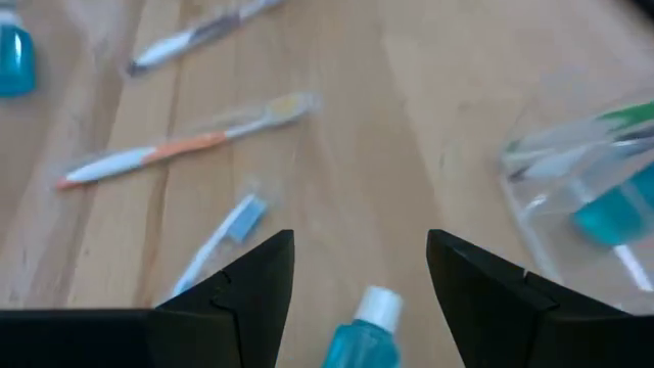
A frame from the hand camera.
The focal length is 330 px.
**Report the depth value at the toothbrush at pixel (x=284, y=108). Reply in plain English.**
The toothbrush at pixel (x=284, y=108) sits 25.1 cm from the camera.

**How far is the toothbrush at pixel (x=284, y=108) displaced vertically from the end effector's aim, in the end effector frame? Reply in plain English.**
Measured in the wrist cam image, the toothbrush at pixel (x=284, y=108)'s vertical distance from the end effector's aim line is 2.2 cm up.

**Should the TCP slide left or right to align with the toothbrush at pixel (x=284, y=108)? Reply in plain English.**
In the photo, the toothbrush at pixel (x=284, y=108) is found to the left of the gripper.

